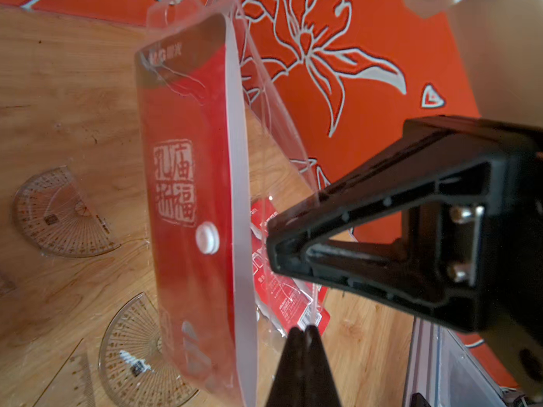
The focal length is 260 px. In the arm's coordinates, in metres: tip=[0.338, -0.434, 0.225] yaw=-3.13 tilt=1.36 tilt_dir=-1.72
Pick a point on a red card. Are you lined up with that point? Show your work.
Red card: at (188, 207)
Where the gripper would land if lowered vertically: (248, 368)
Gap right in the picture ≈ -0.051 m
Gap up in the picture ≈ 0.044 m
Picture right, in the arm's axes = (cos(yaw), sin(yaw)) = (cos(-3.13), sin(-3.13)) = (-1.000, -0.012)
Picture up, in the arm's axes = (-sin(yaw), cos(yaw)) = (0.012, -1.000)
Move = gap right × picture right + gap up × picture up = -0.051 × (-1.000, -0.012) + 0.044 × (0.012, -1.000) = (0.052, -0.043) m
Goal = tip + move = (0.338, -0.434) + (0.052, -0.043) = (0.390, -0.477) m
Length of the move = √(0.052² + (-0.043)²) = 0.067 m
Lined up (within 0.02 m)? 0.067 ≥ 0.02, so no
